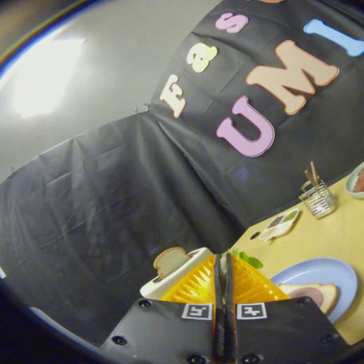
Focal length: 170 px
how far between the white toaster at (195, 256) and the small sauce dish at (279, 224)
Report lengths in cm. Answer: 38.1 centimetres
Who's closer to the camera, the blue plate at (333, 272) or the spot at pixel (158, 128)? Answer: The blue plate at (333, 272)
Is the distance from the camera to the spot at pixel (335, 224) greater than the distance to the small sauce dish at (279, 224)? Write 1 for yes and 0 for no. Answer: 0
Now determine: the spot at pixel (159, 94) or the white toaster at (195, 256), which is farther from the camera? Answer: The spot at pixel (159, 94)
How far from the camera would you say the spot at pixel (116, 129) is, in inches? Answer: 49.9 inches
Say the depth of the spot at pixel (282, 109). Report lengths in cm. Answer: 60.8 centimetres
